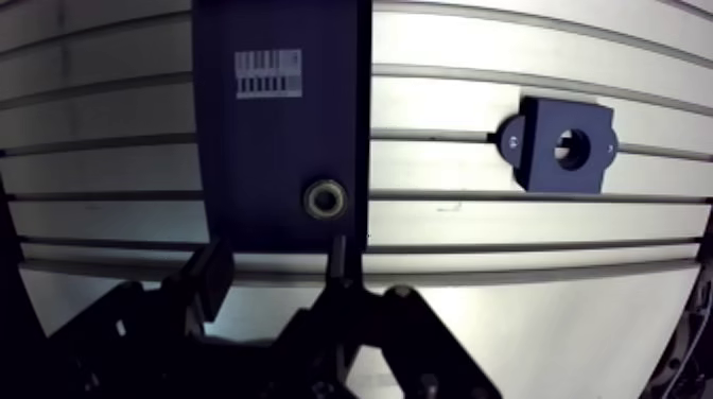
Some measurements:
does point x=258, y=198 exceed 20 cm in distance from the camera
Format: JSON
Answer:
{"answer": true}
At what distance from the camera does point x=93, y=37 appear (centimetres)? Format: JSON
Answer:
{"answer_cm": 27.1}
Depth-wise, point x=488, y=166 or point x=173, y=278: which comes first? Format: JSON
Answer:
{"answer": "point x=173, y=278"}
